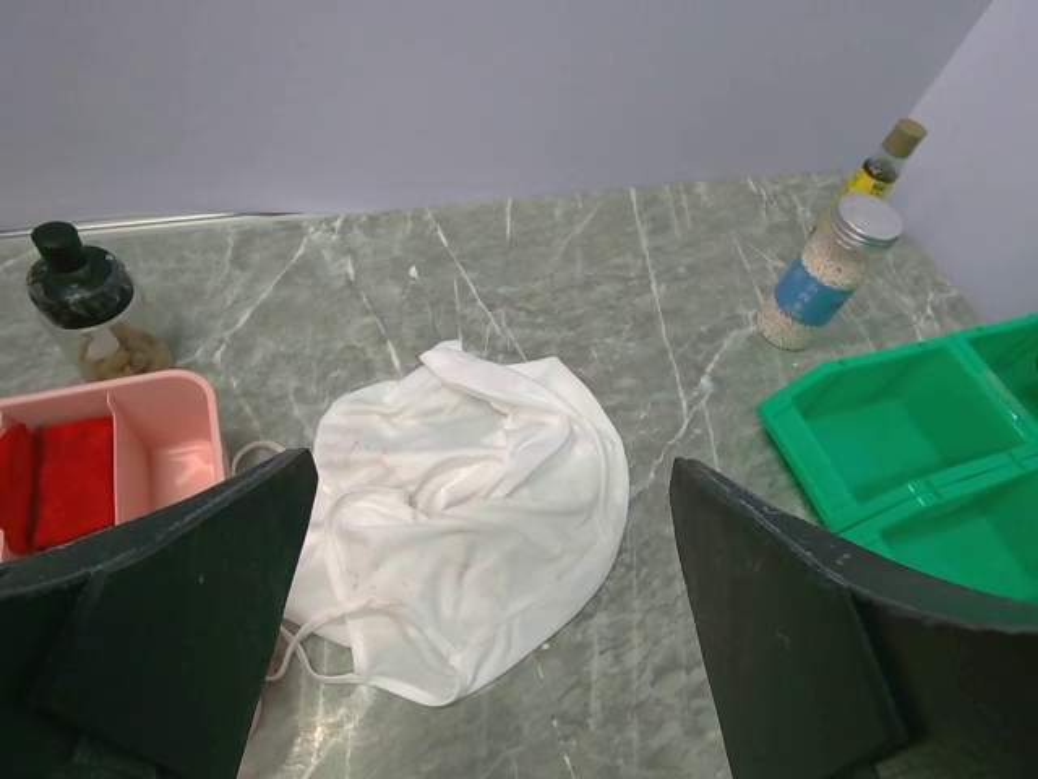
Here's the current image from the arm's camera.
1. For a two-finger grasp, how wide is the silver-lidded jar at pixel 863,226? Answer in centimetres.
about 5 centimetres
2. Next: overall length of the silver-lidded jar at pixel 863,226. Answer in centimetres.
about 16 centimetres
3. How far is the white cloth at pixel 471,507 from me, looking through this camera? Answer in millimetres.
about 457 millimetres
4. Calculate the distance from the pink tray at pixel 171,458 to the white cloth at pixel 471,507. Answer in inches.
about 9 inches
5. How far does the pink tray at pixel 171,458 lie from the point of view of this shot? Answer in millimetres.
about 467 millimetres
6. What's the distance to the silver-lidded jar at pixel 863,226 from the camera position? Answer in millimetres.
about 509 millimetres
